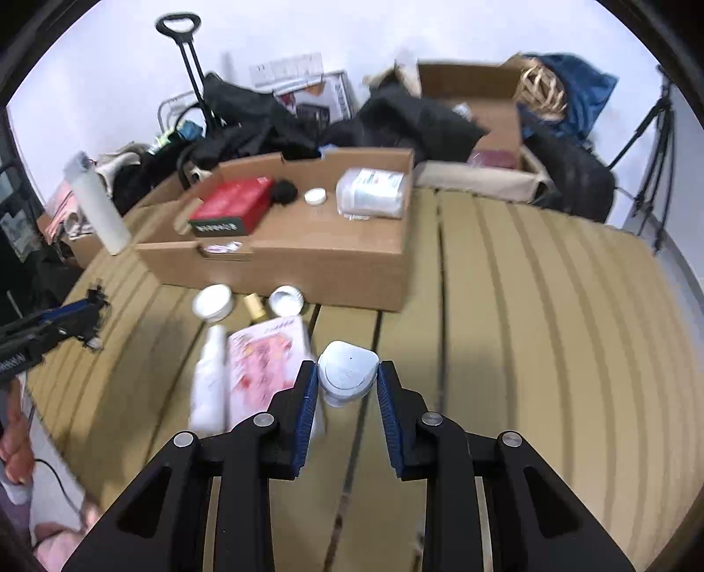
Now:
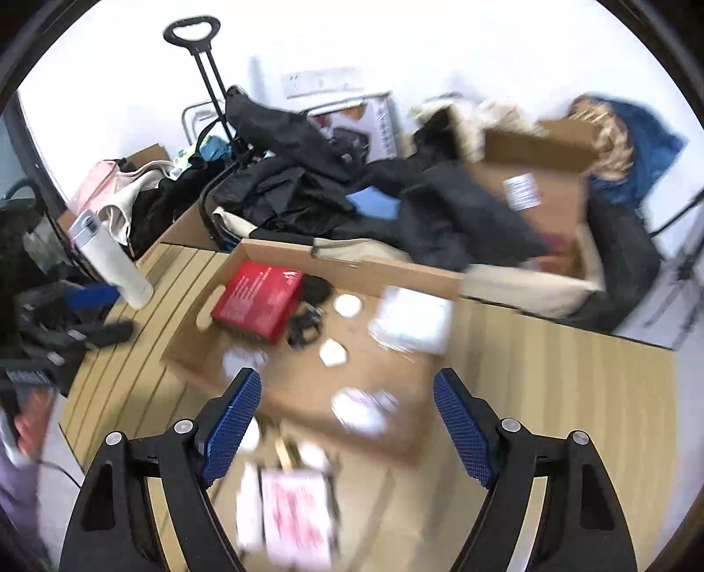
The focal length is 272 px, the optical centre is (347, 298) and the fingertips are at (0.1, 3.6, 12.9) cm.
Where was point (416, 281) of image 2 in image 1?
[372, 162]
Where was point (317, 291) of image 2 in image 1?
[287, 192]
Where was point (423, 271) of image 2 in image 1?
[377, 152]
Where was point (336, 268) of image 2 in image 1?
[302, 167]
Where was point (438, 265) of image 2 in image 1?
[390, 148]
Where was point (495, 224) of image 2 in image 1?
[436, 118]
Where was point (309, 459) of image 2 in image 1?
[284, 310]
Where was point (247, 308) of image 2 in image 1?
[223, 205]
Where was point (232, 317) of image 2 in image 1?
[209, 213]
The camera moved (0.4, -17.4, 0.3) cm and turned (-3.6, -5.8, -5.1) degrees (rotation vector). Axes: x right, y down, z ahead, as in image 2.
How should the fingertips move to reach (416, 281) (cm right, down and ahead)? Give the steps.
In image 1: (372, 162)
Lens distortion: too large to triangulate
Depth ≈ 30.4 cm
Right of the camera ≈ 8.0 cm
Down from the camera ≈ -1.9 cm
Offset = (right, down, depth) - fingertips = (8.0, -1.9, 30.4) - (0.1, 3.6, 12.9) = (7.9, -5.5, 17.5) cm
Would closing now pinch that exact spot? no
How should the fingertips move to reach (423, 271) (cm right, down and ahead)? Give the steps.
In image 1: (377, 152)
Lens distortion: too large to triangulate
Depth ≈ 29.2 cm
Right of the camera ≈ 8.5 cm
Down from the camera ≈ -3.0 cm
Offset = (right, down, depth) - fingertips = (8.5, -3.0, 29.2) - (0.1, 3.6, 12.9) = (8.4, -6.6, 16.3) cm
Would closing now pinch that exact spot? no
